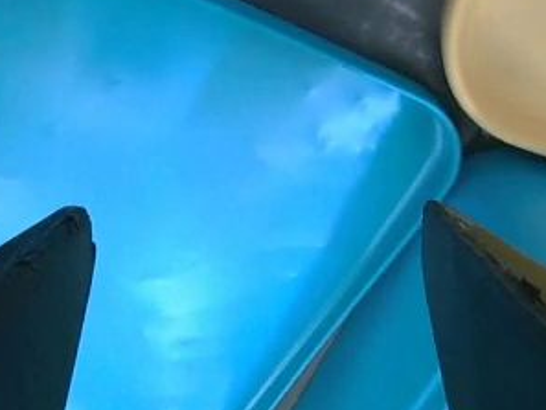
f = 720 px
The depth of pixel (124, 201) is 207 mm.
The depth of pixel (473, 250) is 115 mm.
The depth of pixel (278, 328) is 240 mm.
